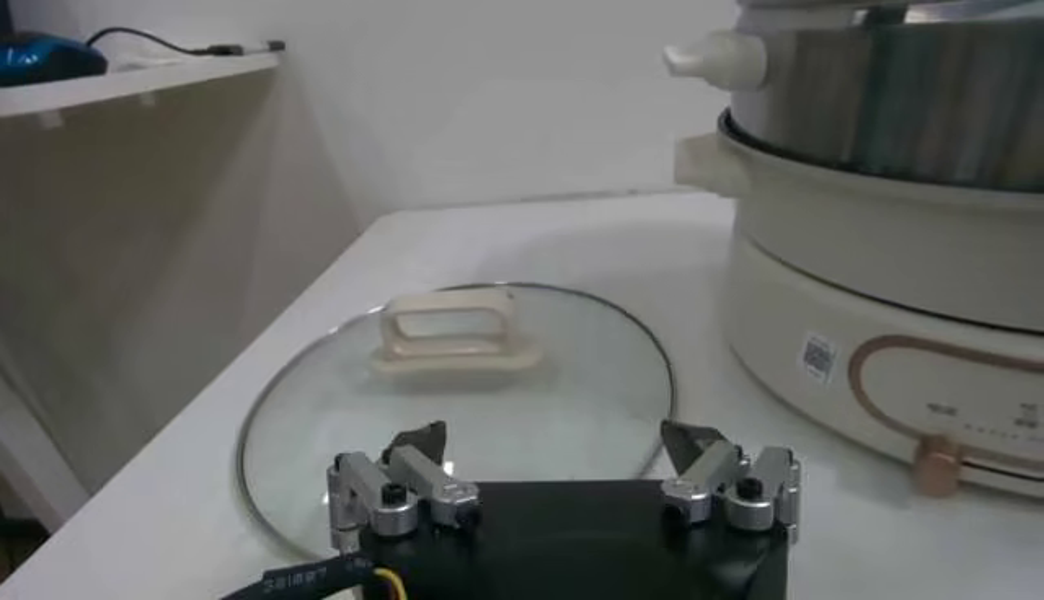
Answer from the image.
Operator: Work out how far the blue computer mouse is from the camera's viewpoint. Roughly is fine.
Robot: It's 0.45 meters away.
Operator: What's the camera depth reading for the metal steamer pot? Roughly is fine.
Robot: It's 0.19 meters away.
